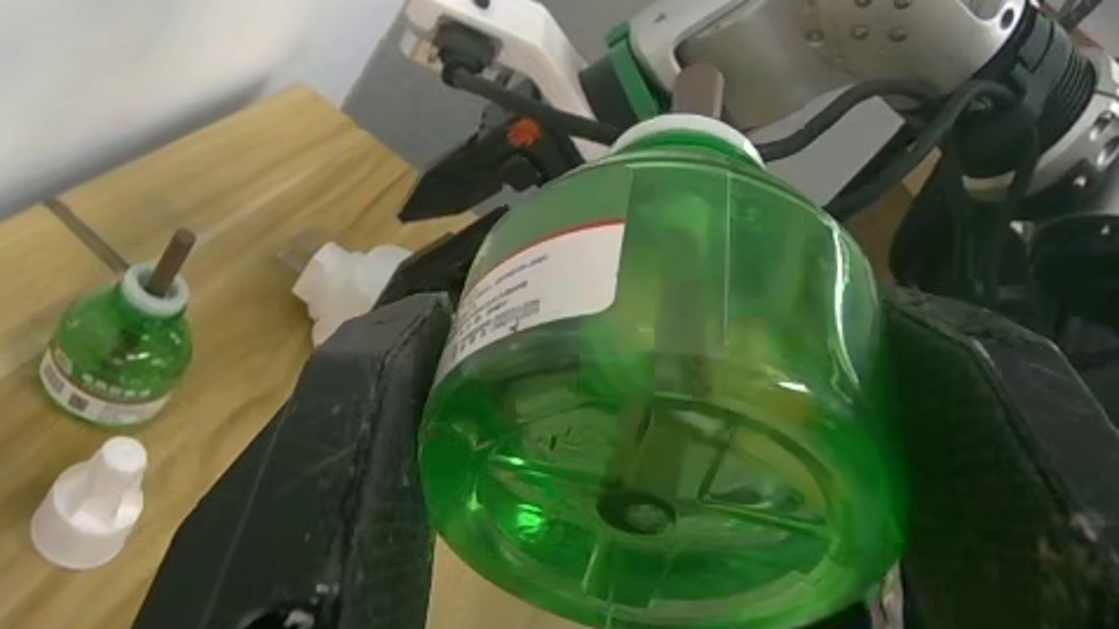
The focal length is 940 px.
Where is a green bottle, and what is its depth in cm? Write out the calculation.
Location: (660, 454)
Endpoints: (425, 416), (881, 354)
Span in the image = sqrt((881 - 425)^2 + (416 - 354)^2) = 460 px
True span ≈ 4.1 cm
Depth = focal length * true span / span in the image = 940 * 4.1 / 460 = 8.4 cm
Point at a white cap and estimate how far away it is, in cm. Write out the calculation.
Location: (87, 517)
Endpoints: (58, 564), (133, 439)
Span in the image = sqrt((133 - 58)^2 + (564 - 439)^2) = 146 px
True span ≈ 3.8 cm
Depth = focal length * true span / span in the image = 940 * 3.8 / 146 = 24.5 cm
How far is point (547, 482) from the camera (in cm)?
8.5
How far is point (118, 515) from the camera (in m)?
0.269
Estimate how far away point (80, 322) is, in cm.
29.8
